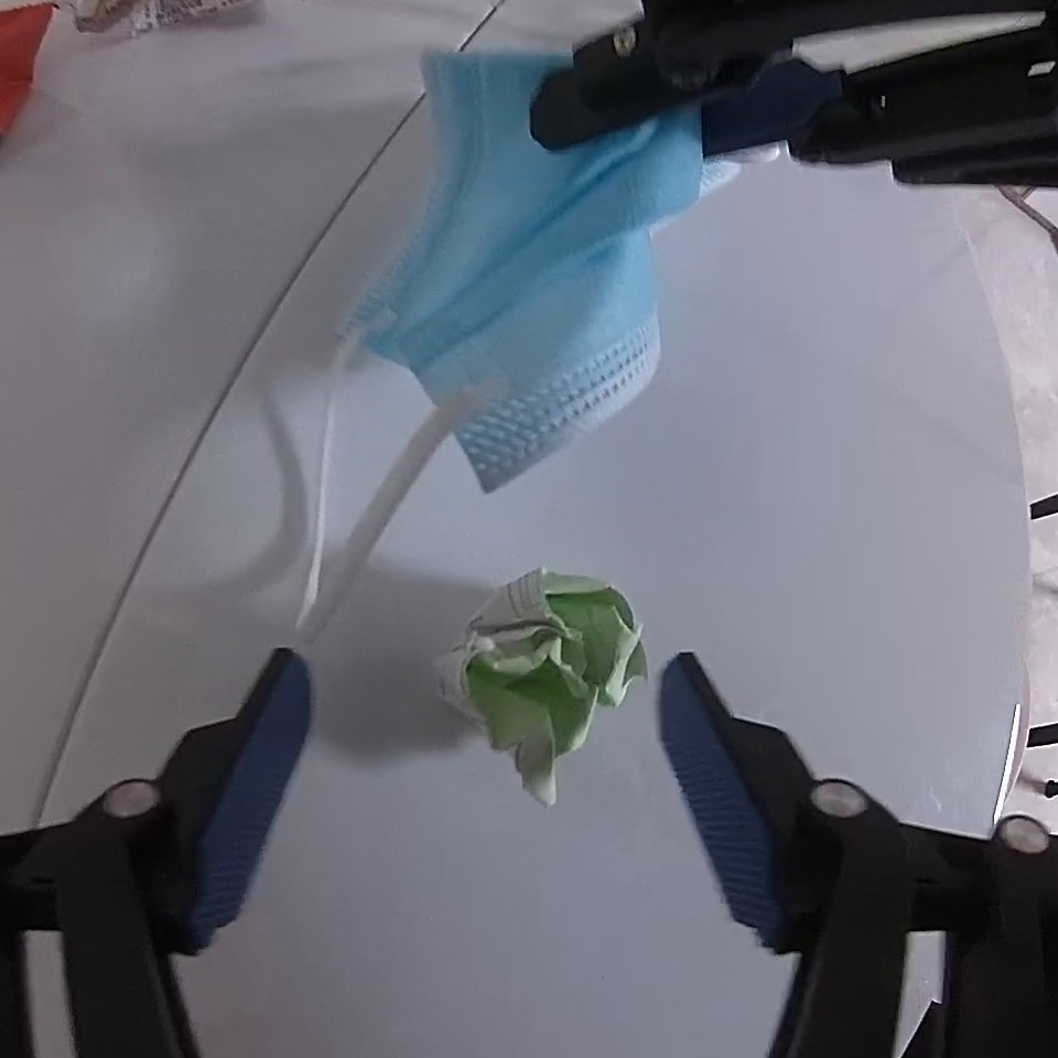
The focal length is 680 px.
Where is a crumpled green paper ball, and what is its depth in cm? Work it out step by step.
Position in the image: (549, 670)
Edge pixels: (488, 743), (607, 583)
Size in pixels = sqrt((607 - 488)^2 + (743 - 583)^2) = 199 px
True size ≈ 3.4 cm
Distance = focal length * true size / size in pixels = 680 * 3.4 / 199 = 11.6 cm
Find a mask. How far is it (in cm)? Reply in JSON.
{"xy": [538, 273], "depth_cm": 12.4}
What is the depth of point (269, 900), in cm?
11.4
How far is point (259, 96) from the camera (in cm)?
17.8
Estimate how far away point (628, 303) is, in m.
0.123
